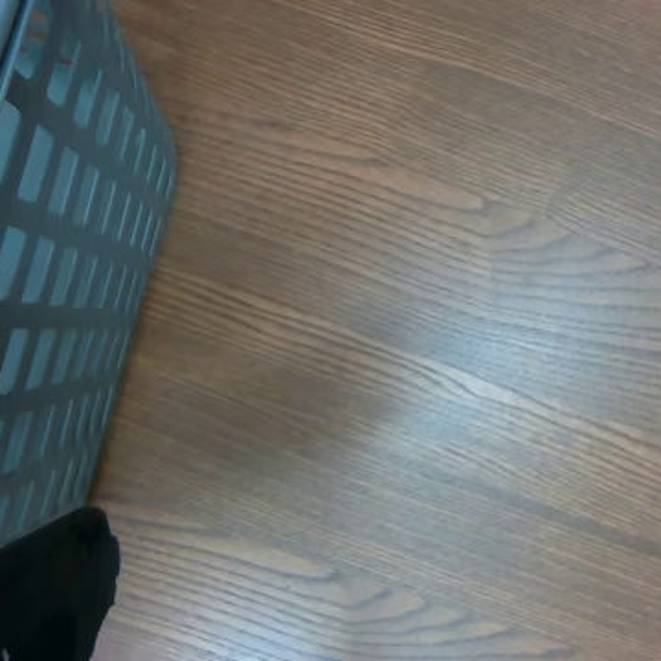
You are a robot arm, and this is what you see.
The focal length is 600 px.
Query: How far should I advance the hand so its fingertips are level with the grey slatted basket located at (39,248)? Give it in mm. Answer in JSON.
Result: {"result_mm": 146}
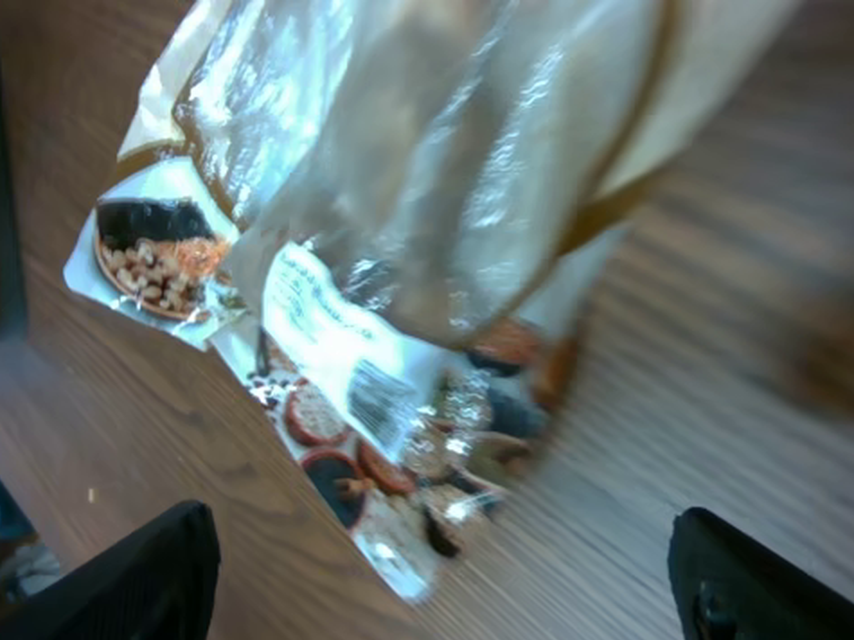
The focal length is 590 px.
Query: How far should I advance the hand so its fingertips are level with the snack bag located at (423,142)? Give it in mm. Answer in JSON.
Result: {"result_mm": 50}
